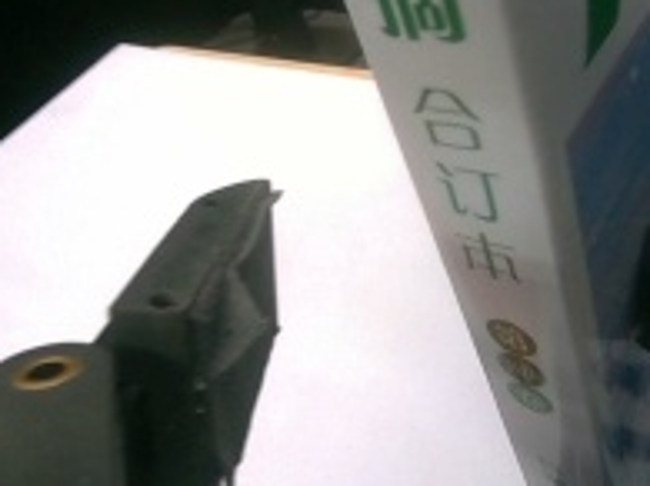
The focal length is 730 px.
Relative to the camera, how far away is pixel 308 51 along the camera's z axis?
1643mm

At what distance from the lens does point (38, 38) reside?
1289 millimetres

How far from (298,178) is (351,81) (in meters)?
0.085

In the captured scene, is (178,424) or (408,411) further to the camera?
(408,411)

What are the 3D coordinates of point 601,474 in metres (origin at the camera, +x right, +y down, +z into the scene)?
(0.037, 0.030, 0.095)

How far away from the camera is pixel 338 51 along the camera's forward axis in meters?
1.626

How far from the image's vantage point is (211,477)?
0.251ft

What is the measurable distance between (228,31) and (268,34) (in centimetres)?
8.9

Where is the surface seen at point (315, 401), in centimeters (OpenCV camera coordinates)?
(-0.3, 6.3, 29.6)

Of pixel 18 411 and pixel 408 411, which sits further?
pixel 408 411

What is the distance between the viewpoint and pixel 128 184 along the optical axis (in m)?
0.445

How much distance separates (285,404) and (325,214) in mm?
106

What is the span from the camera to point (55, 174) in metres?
0.481

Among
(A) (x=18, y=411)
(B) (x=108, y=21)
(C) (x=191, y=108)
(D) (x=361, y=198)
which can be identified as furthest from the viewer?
(B) (x=108, y=21)

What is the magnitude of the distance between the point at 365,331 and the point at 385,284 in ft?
0.083

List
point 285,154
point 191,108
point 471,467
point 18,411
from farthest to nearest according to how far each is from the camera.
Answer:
point 191,108, point 285,154, point 471,467, point 18,411

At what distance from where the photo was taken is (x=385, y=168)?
1.240 ft

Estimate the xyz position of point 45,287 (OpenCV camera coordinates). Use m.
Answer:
(-0.147, 0.023, 0.404)

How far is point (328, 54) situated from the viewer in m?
1.627

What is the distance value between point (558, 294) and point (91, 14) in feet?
4.669

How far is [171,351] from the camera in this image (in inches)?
2.80

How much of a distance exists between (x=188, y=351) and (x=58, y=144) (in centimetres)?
47.2

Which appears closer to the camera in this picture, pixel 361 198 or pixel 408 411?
pixel 408 411
